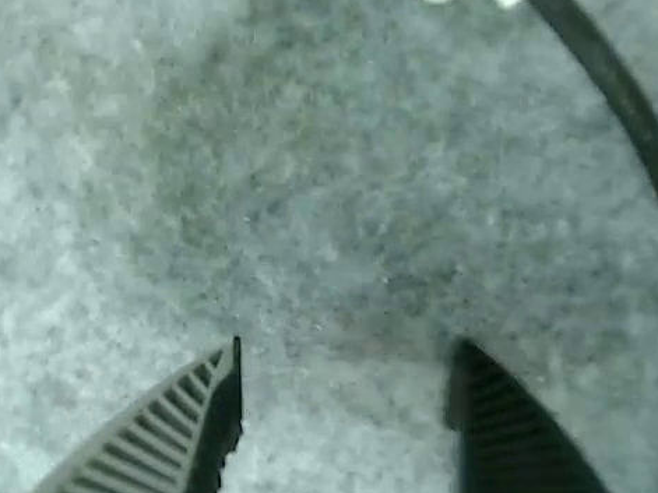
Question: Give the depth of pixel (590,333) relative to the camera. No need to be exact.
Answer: 12 centimeters

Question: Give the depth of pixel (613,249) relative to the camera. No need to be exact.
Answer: 12 centimeters

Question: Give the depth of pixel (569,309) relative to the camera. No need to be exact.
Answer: 12 centimeters

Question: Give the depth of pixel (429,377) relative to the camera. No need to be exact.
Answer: 13 centimeters

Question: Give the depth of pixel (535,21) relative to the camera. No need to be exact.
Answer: 11 centimeters

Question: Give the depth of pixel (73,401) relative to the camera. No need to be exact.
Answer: 14 centimeters

